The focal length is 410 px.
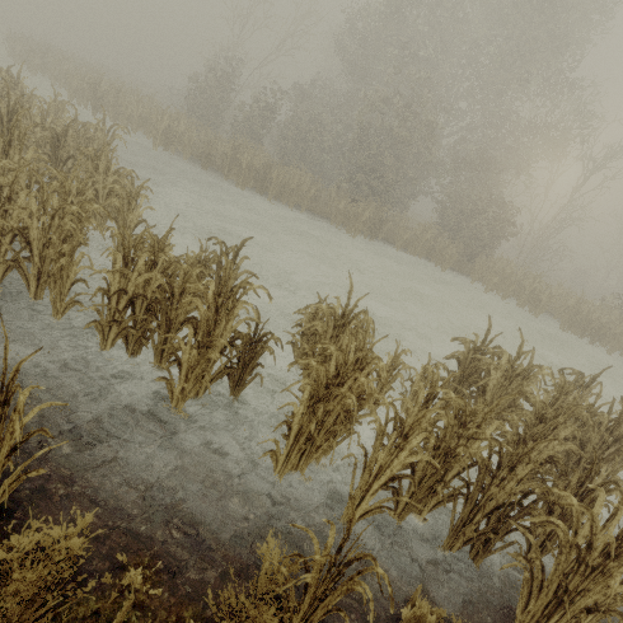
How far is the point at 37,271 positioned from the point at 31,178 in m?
1.75

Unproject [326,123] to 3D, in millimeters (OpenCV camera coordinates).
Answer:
(959, -11577, 25634)

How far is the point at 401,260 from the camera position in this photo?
19710 mm

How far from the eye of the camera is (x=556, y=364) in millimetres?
13790

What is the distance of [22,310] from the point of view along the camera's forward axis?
547 centimetres

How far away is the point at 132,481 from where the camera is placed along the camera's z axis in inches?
149

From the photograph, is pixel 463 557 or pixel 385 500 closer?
pixel 385 500

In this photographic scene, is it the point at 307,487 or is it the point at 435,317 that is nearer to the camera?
the point at 307,487

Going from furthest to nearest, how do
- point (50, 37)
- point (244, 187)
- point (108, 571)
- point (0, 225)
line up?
point (50, 37)
point (244, 187)
point (0, 225)
point (108, 571)

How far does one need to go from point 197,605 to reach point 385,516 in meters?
2.32

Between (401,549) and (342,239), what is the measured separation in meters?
15.5

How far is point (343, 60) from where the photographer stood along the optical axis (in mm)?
24582

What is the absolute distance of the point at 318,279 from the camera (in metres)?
12.0

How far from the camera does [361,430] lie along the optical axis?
6000mm

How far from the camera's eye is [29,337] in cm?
507

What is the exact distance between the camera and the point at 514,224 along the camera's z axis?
22.2 meters

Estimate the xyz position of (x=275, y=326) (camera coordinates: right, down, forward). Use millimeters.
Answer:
(-702, 298, 8077)

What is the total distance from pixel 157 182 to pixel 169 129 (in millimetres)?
7500

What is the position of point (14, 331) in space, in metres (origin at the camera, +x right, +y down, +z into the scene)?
(-3.60, 0.25, 5.07)

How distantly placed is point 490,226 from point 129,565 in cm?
2344

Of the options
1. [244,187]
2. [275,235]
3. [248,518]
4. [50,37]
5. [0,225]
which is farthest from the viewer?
[50,37]

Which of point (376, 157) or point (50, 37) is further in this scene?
point (50, 37)

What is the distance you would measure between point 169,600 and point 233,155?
19.5m
